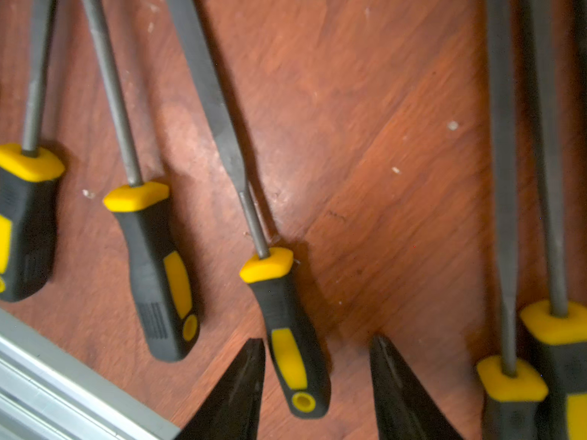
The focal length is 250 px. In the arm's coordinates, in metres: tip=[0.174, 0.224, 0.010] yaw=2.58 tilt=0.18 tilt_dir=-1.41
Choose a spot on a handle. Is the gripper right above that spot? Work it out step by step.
Handle: pixel (297, 356)
Where the gripper would land: (323, 355)
Offset right in the picture ≈ -0.007 m
Offset up in the picture ≈ 0.009 m
Picture right, in the arm's axes = (cos(yaw), sin(yaw)) = (cos(2.58), sin(2.58)) = (-0.846, 0.533)
Picture up, in the arm's axes = (-sin(yaw), cos(yaw)) = (-0.533, -0.846)
Move = offset right · picture right + offset up · picture up = -0.007 · (-0.846, 0.533) + 0.009 · (-0.533, -0.846) = (0.001, -0.011) m
Target = tip + move = (0.174, 0.224) + (0.001, -0.011) = (0.175, 0.213) m
Length of the move = √(0.001² + (-0.011)²) = 0.011 m
Lined up (within 0.02 m)? 0.011 < 0.02, so yes
